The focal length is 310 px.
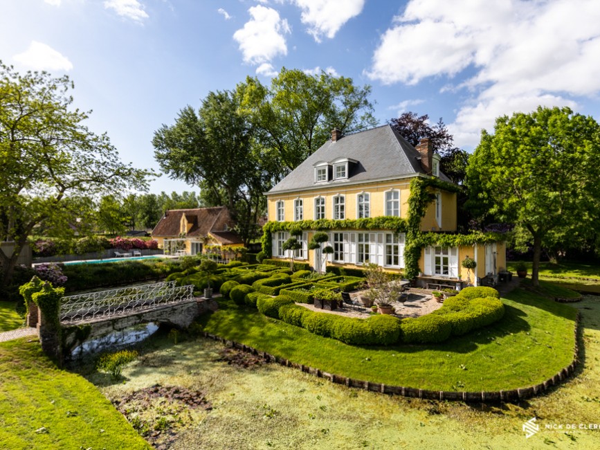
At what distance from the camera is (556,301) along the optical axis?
20226 millimetres

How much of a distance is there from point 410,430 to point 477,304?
27.5ft

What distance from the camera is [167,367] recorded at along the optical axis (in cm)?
1170

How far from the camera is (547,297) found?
2023cm

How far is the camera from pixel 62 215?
17624 mm

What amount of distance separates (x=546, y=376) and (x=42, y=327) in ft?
57.0

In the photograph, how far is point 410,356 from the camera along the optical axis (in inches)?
447

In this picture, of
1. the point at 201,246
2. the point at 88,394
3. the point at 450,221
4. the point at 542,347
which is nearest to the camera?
the point at 88,394

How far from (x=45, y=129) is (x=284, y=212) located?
1796 cm

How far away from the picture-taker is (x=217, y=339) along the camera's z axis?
14.5m

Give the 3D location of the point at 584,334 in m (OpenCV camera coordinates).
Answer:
(13.41, 5.14, 14.93)

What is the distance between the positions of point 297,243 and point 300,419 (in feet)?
53.6

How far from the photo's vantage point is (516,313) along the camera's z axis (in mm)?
15734

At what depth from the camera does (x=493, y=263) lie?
2155 centimetres

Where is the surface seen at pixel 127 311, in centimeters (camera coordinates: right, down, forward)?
(-787, 396, 1396)

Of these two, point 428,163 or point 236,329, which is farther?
point 428,163

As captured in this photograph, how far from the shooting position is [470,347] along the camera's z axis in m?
12.0

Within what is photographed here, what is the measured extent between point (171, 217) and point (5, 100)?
1239 inches

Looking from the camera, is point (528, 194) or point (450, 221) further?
point (450, 221)

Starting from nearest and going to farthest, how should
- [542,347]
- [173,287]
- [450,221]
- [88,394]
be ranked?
[88,394] → [542,347] → [173,287] → [450,221]

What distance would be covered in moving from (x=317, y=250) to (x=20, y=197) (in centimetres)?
1952

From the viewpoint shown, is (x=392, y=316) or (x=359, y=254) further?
(x=359, y=254)

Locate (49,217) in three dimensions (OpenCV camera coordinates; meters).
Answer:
(-14.57, -0.42, 17.70)
